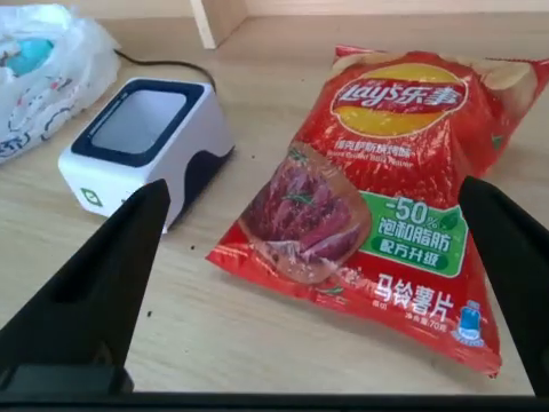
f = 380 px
Checking: how far is the red chip bag at column 389, row 200 from my camera right now? In cm, please.
=> 20.5
depth from camera for the white barcode scanner at column 145, row 140
In cm, please.
=> 28.8
Pixel column 263, row 77: less than 20 cm from camera?
=> No.
